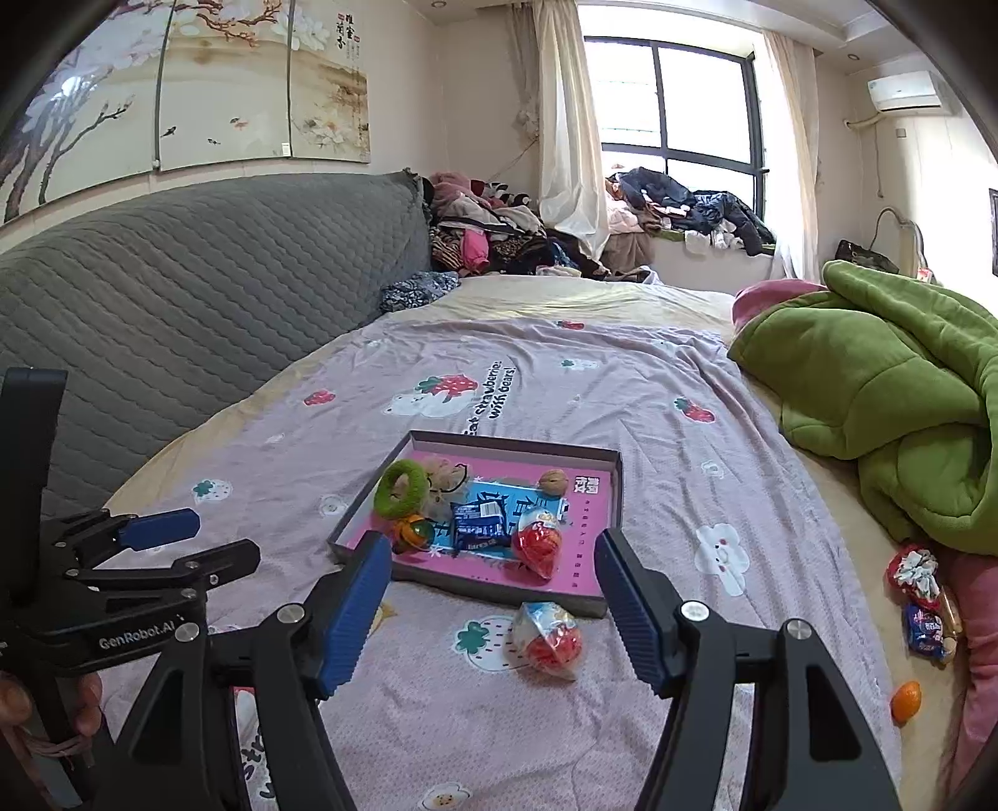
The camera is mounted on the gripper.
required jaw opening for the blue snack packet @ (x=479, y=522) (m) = 0.05
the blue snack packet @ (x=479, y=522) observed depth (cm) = 40
